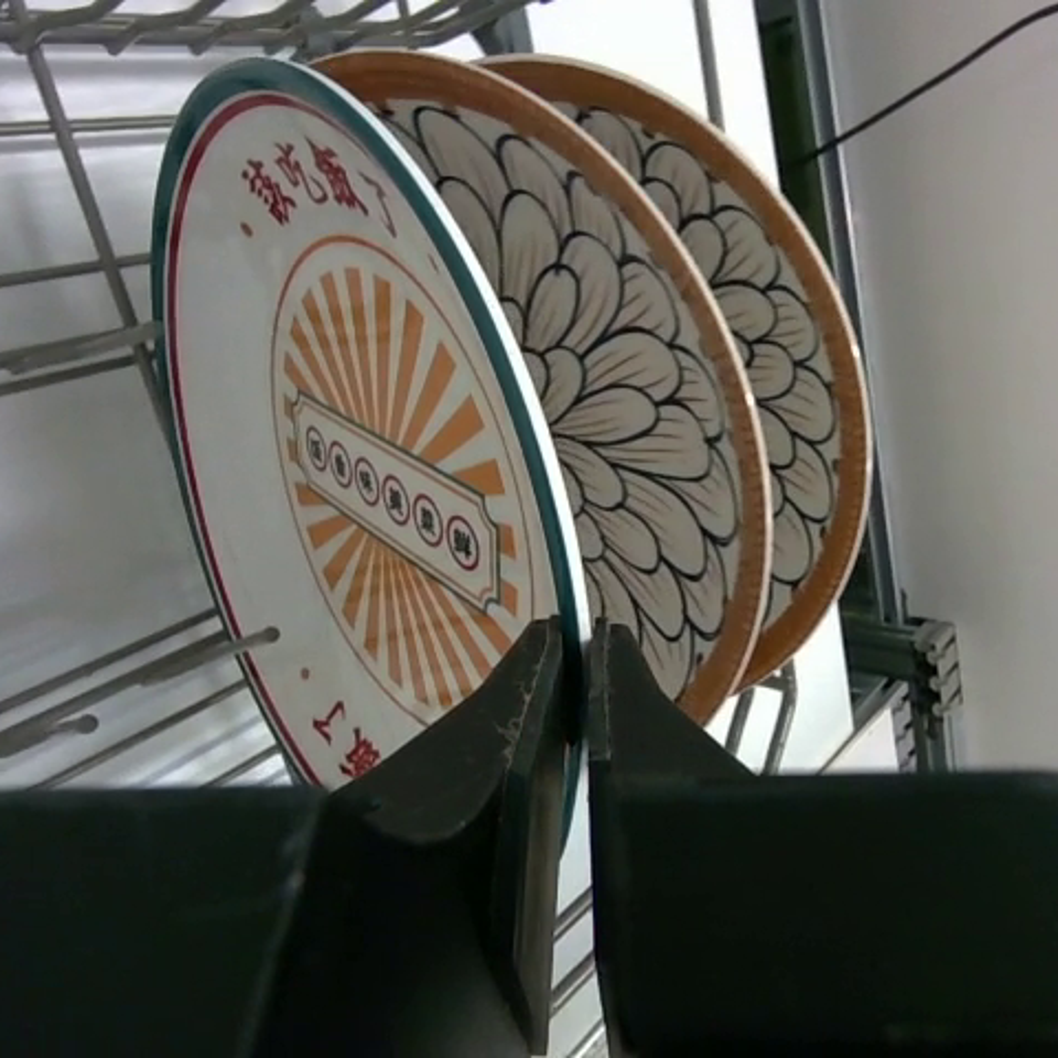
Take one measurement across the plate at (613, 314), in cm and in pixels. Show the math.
Actual size ≈ 14.4 cm
Edge pixels: (454, 61), (751, 652)
Size in pixels = sqrt((751 - 454)^2 + (652 - 61)^2) = 661 px
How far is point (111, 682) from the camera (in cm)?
28.6
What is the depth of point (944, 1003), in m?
0.029
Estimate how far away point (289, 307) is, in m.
0.195
